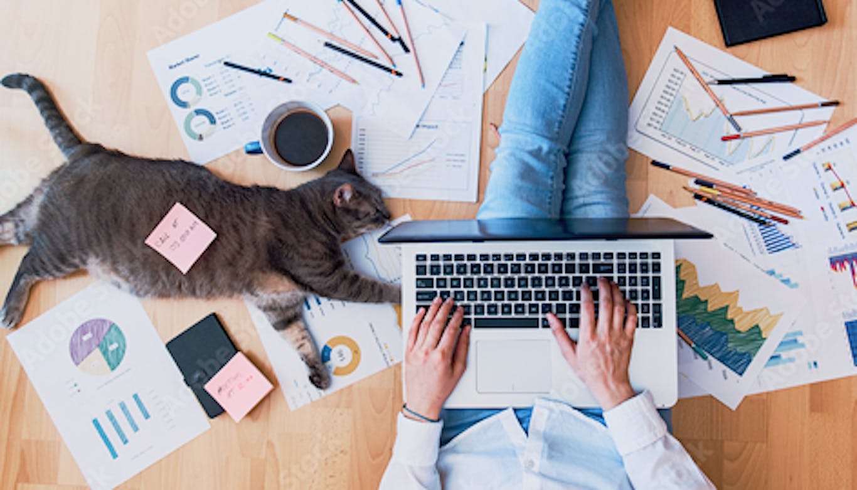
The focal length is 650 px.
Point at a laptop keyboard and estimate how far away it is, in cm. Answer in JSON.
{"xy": [537, 285], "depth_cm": 87.3}
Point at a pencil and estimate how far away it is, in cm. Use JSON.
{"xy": [787, 108], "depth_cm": 104.5}
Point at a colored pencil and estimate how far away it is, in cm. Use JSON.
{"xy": [751, 199], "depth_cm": 104.1}
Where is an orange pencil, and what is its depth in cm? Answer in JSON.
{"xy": [771, 130], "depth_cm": 104.8}
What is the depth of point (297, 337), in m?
1.046
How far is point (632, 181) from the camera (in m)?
1.060
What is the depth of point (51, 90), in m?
1.083
